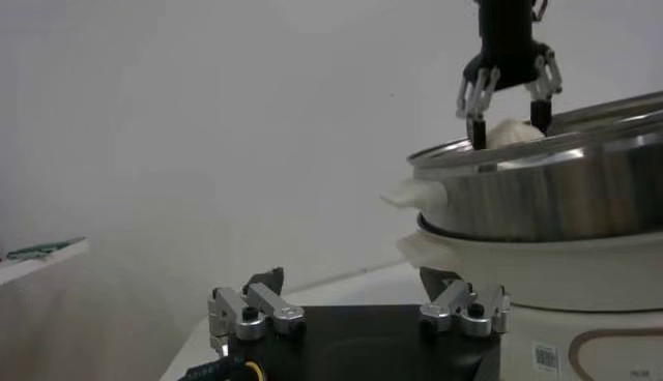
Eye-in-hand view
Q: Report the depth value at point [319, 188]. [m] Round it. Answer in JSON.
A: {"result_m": 0.66}
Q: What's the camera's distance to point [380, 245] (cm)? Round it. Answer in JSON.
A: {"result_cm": 68}
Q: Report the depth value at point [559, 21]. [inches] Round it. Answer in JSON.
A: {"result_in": 25}
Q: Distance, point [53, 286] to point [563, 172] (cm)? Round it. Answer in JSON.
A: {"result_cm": 83}
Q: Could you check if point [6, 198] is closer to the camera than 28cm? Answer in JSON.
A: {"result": false}
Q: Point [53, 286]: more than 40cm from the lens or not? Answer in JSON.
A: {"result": true}
